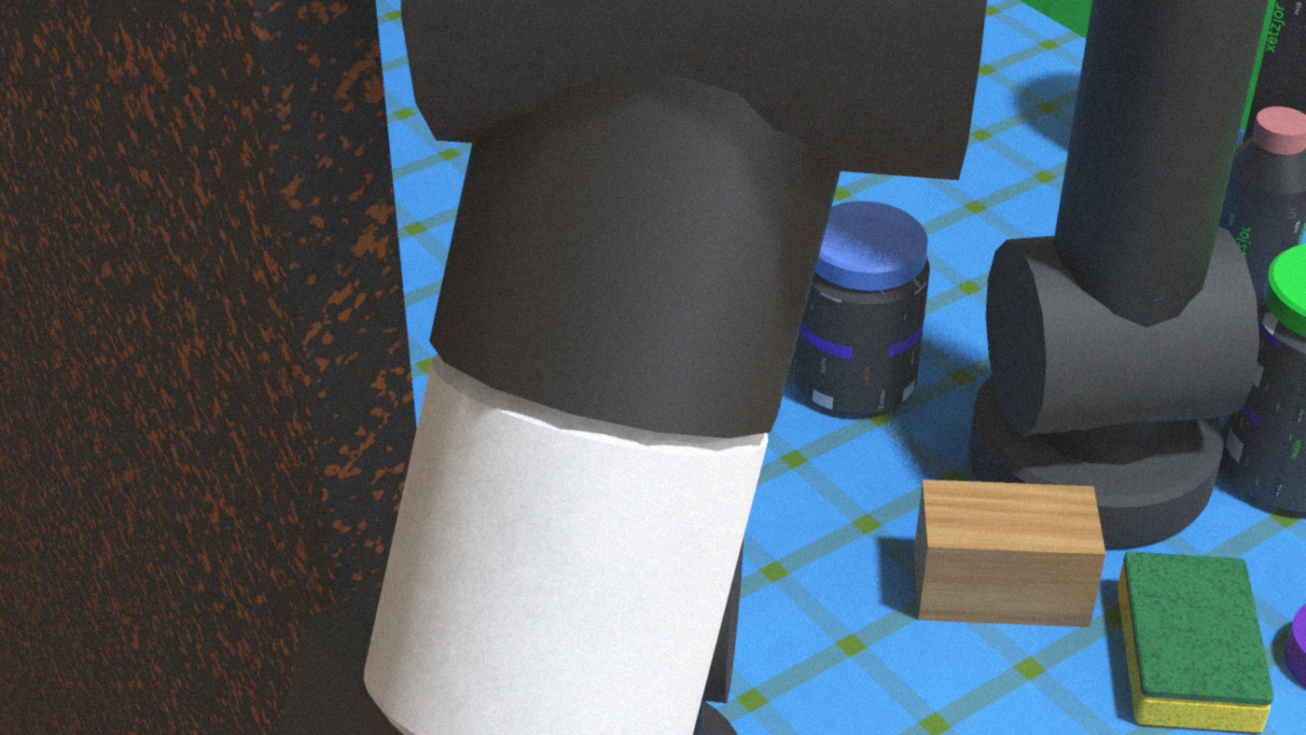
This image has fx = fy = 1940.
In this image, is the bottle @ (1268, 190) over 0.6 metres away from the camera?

yes

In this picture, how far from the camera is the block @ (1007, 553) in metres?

The depth is 0.909 metres.

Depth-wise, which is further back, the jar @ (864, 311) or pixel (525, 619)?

The jar @ (864, 311) sits farther back.

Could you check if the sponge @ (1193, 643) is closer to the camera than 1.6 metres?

yes

